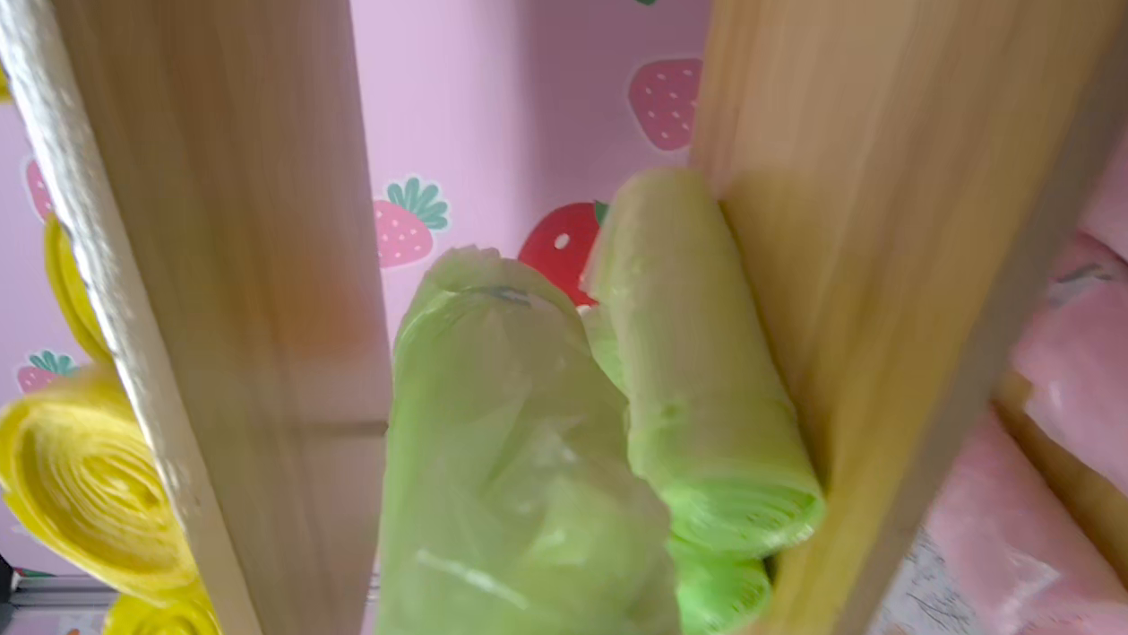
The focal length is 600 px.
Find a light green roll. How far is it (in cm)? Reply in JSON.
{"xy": [713, 436], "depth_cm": 17.0}
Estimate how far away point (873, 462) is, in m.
0.154
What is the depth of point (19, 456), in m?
0.155
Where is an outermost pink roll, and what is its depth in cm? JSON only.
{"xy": [1060, 615], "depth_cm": 23.3}
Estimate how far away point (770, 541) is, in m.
0.180
